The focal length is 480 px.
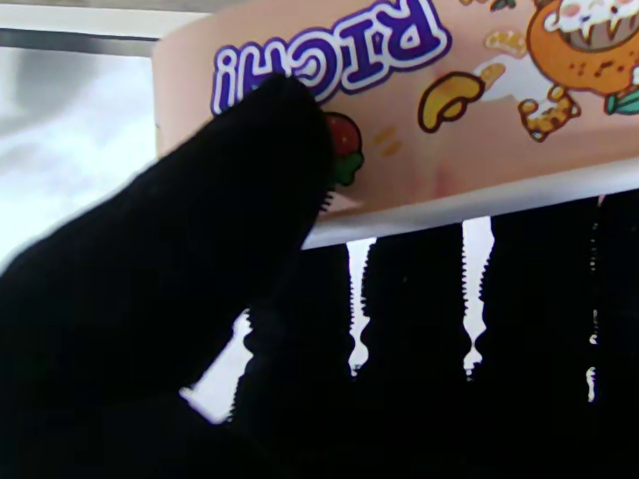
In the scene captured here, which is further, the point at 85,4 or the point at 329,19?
the point at 85,4

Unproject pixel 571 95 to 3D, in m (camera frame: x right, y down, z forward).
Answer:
(0.047, -0.027, 0.083)

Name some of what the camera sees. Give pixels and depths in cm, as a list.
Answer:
- box (522, 52): 8.6 cm

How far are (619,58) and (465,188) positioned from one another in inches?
1.43

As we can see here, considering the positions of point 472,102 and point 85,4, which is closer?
point 472,102

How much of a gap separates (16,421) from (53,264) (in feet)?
0.059

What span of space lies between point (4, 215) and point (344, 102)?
0.549 meters

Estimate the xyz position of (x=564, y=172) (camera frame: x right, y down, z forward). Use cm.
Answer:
(4.6, -1.3, 8.4)

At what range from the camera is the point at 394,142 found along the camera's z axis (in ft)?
0.325

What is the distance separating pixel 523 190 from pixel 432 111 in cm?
2.4

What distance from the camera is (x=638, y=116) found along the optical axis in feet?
0.257

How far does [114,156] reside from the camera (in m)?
0.524

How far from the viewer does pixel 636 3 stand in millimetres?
78

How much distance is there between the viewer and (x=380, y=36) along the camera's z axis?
0.101m

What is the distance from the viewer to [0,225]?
544mm

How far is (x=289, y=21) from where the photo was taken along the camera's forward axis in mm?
114

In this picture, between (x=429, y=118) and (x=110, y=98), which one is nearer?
(x=429, y=118)

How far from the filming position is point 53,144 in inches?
21.39
